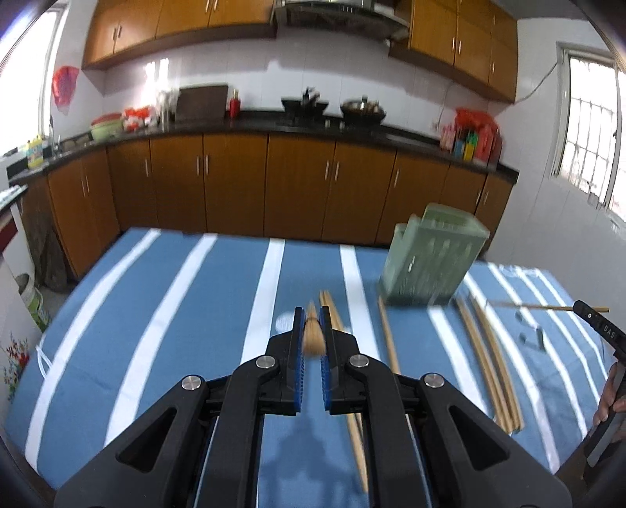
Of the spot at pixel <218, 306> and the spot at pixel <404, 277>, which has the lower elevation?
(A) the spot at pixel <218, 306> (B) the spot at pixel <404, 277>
(A)

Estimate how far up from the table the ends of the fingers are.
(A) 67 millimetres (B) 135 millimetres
(B)

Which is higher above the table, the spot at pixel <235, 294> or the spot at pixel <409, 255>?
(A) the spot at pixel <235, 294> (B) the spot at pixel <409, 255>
(B)

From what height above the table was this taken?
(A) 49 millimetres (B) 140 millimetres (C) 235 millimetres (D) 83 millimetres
(C)

